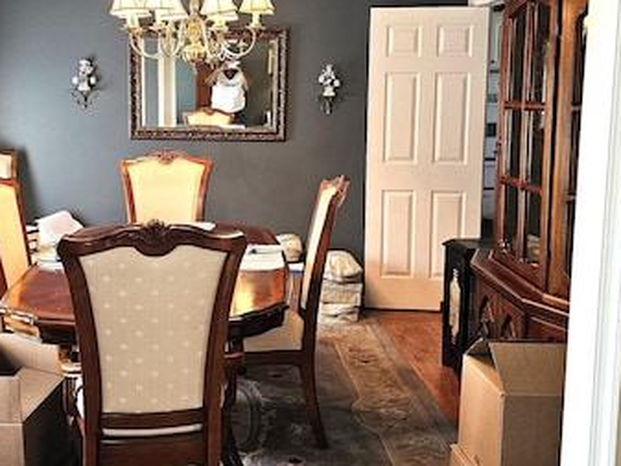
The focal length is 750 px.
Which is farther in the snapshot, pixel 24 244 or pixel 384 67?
pixel 384 67

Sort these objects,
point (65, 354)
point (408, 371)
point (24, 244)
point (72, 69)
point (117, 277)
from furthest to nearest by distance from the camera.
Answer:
1. point (72, 69)
2. point (408, 371)
3. point (24, 244)
4. point (65, 354)
5. point (117, 277)

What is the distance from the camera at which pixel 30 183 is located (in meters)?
5.03

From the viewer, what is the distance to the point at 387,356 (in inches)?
173

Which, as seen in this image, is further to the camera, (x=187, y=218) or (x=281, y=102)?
(x=281, y=102)

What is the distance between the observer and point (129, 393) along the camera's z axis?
224 centimetres

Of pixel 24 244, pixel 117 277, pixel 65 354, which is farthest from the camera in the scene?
pixel 24 244

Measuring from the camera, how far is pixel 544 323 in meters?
2.93

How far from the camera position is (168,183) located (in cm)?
409

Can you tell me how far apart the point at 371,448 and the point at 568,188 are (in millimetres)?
1322

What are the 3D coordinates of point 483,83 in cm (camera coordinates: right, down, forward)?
(113, -98, 497)

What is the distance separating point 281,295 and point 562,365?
102 centimetres

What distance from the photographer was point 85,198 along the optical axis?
509cm

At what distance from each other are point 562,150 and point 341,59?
99.5 inches

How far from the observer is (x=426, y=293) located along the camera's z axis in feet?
17.3

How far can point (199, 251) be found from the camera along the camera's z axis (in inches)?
83.5

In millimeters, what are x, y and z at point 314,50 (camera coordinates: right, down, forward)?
(22, -1247, 5064)

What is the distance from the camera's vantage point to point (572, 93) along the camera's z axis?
2.79 m

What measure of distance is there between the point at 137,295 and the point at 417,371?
238cm

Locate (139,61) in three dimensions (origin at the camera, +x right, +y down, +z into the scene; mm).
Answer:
(-1166, -1164, 4948)

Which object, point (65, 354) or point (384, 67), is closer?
point (65, 354)

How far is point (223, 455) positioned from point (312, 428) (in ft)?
1.86

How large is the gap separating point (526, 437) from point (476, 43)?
10.8 ft
